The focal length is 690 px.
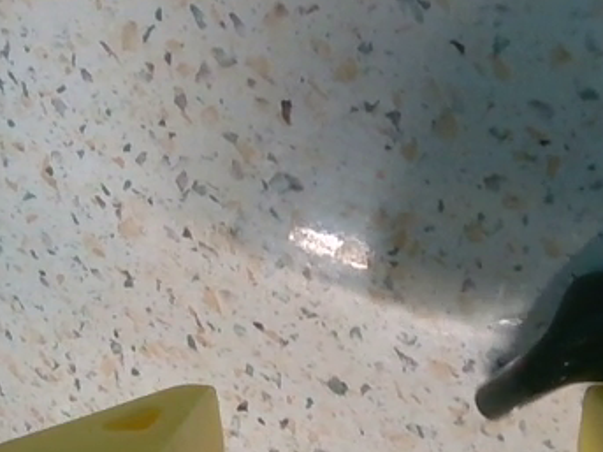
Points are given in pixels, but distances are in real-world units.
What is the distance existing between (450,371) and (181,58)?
65 millimetres

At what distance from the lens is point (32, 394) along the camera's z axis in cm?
16.9

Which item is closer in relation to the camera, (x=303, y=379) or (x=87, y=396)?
(x=303, y=379)

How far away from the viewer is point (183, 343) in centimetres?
13.7

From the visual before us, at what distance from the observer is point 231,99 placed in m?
0.11

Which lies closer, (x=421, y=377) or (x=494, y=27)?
(x=494, y=27)

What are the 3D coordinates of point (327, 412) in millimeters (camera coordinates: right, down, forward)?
(5, 32, 124)

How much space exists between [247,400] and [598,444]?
68 mm

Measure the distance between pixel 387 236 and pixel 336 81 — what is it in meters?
0.02

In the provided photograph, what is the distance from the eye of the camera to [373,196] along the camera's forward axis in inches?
4.03

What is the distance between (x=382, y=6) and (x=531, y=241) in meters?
0.04

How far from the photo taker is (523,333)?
9.8 cm

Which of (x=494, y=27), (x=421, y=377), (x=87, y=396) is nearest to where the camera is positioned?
(x=494, y=27)

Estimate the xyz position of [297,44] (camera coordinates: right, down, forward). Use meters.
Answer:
(0.000, -0.026, 0.099)

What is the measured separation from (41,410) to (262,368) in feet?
0.23

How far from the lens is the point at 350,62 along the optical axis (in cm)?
9.6

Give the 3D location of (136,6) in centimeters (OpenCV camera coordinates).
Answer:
(-2.6, -3.5, 11.2)

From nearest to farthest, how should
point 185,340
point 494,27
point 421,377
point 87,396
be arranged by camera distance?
point 494,27 < point 421,377 < point 185,340 < point 87,396

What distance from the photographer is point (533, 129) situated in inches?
3.39

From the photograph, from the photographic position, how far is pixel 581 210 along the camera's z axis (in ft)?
0.28

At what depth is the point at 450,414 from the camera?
4.35 inches

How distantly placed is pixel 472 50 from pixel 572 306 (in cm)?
3.7

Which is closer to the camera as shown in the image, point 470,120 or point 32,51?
point 470,120
